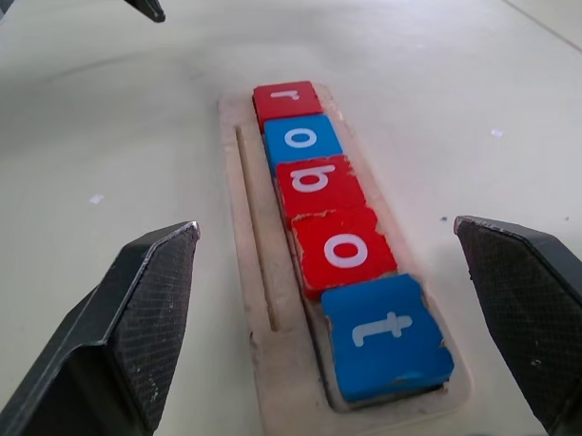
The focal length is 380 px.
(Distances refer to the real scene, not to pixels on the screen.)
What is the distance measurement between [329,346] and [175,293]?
4.9cm

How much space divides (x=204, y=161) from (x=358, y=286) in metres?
0.098

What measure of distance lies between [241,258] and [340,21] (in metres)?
0.211

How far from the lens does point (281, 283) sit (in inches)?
4.89

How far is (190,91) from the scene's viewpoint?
211 mm

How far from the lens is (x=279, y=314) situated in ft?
0.382

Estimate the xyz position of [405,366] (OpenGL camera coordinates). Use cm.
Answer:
(2.9, -3.7, -9.4)

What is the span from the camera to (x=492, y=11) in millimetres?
271

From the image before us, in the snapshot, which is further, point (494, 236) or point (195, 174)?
point (195, 174)

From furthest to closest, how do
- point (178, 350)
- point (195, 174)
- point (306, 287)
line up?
point (195, 174), point (306, 287), point (178, 350)

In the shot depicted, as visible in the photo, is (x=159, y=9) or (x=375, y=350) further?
(x=159, y=9)

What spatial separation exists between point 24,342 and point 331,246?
10.2cm

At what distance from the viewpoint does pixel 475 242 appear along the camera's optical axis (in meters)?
0.092

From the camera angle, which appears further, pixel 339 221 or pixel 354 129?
pixel 354 129

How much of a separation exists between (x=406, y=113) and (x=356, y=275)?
0.116 metres

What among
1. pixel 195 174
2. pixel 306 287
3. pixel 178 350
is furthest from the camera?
pixel 195 174

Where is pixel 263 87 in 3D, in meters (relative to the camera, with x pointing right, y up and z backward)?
(-0.014, 0.068, -0.195)

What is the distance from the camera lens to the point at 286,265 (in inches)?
5.07

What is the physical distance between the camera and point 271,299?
4.74 inches

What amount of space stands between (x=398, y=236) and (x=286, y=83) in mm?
105

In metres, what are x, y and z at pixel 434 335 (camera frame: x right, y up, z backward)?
(0.038, -0.031, -0.099)

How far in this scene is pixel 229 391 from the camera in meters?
0.105

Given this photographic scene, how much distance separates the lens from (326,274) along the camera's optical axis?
0.379 feet
